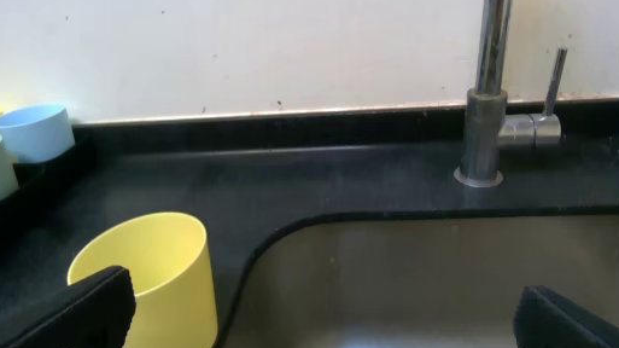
### Q: lateral offset of the faucet at 496,131 from the end effector's fingertips. Give it in cm.
Right: 16.2 cm.

### How much does the wrist need to advance for the fingertips to be even with the faucet at 496,131? Give it in cm.
Around 28.4 cm.

### For alignment with the yellow cup at 155,244, is a left correction of the hand required?
Yes.

### The yellow cup at 155,244: still ahead of the fingertips after they advance 30 cm in the direction they face?
No.

